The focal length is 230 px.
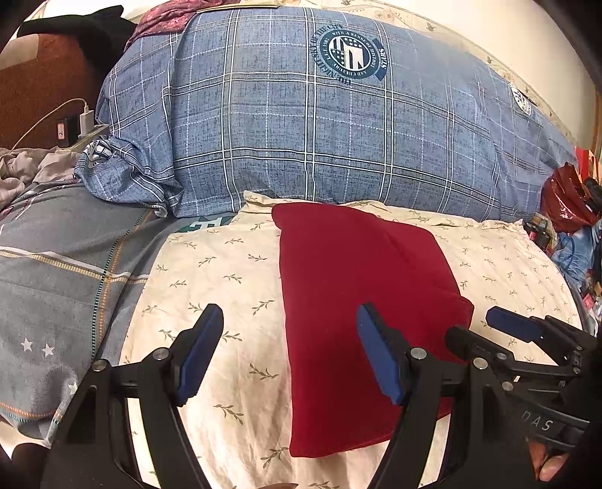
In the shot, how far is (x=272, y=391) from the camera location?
0.167 meters

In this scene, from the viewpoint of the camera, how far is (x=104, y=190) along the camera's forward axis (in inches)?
11.08

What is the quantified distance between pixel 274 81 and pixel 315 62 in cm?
8.9

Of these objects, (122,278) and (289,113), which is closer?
(122,278)

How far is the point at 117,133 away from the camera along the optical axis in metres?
0.337

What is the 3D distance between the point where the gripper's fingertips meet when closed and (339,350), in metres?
0.059

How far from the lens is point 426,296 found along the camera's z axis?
0.178 m

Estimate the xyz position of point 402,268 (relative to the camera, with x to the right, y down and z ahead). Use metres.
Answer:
(0.107, 0.022, 0.203)

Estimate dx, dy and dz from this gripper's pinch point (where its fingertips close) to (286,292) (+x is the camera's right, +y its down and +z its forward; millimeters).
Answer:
(-3, 6, 66)

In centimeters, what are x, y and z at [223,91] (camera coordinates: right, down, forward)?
(-12.1, -28.2, 34.4)

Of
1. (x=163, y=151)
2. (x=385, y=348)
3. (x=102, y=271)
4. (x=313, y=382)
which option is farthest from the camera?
(x=163, y=151)

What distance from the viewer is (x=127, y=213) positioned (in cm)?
31.4

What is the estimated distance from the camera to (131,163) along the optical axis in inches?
12.69

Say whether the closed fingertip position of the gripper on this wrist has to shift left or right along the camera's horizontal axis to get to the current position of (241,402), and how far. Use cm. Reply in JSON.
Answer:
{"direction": "left", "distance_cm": 4.0}

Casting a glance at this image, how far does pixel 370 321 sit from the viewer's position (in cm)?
9.8

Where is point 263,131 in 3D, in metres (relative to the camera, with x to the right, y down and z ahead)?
(-0.046, -0.202, 0.375)

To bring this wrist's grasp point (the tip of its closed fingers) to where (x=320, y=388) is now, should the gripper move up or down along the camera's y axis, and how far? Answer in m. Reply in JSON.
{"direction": "down", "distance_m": 0.063}

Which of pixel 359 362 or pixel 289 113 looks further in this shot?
pixel 289 113

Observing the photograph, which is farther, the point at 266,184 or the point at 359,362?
the point at 266,184

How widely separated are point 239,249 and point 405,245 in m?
0.212

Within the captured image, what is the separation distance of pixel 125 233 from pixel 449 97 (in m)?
0.676

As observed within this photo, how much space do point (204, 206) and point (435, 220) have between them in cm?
47.0

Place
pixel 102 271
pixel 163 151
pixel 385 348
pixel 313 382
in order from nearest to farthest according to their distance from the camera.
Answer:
pixel 385 348, pixel 313 382, pixel 102 271, pixel 163 151

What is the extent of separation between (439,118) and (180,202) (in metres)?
0.567

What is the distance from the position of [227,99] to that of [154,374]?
16.81 inches

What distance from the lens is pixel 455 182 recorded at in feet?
1.322

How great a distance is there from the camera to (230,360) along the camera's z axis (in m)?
0.187
